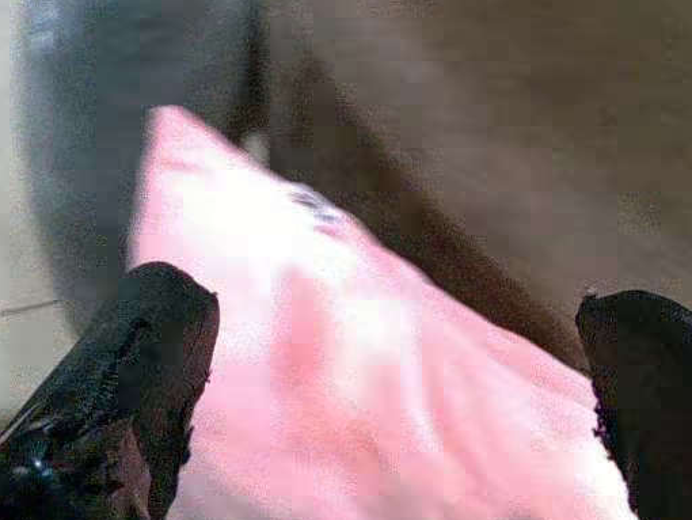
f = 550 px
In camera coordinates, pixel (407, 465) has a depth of 0.157 meters.
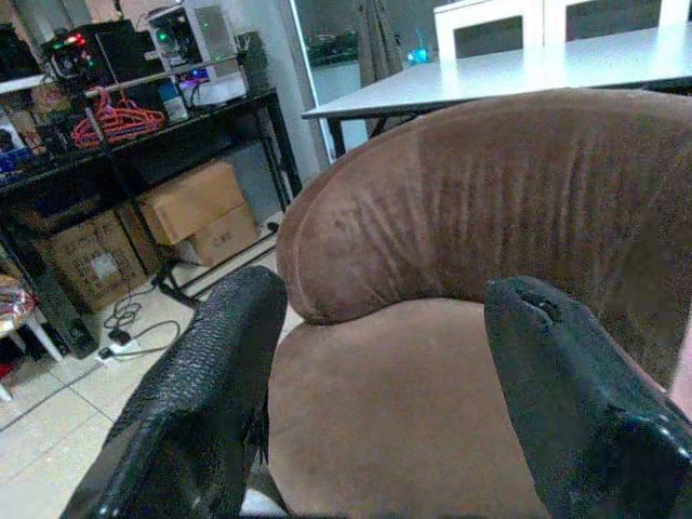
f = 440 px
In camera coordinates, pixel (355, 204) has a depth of 0.860 meters.
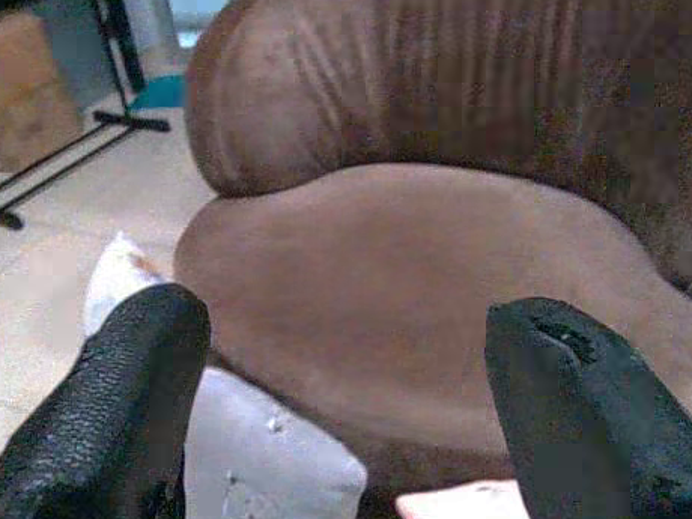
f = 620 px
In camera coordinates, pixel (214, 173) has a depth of 0.965 meters.
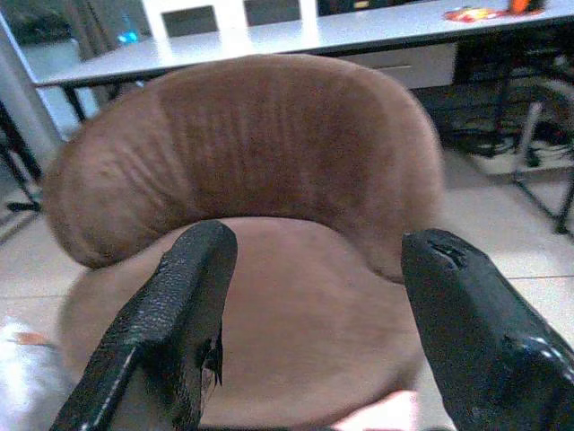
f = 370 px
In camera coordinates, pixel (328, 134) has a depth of 0.764 meters.
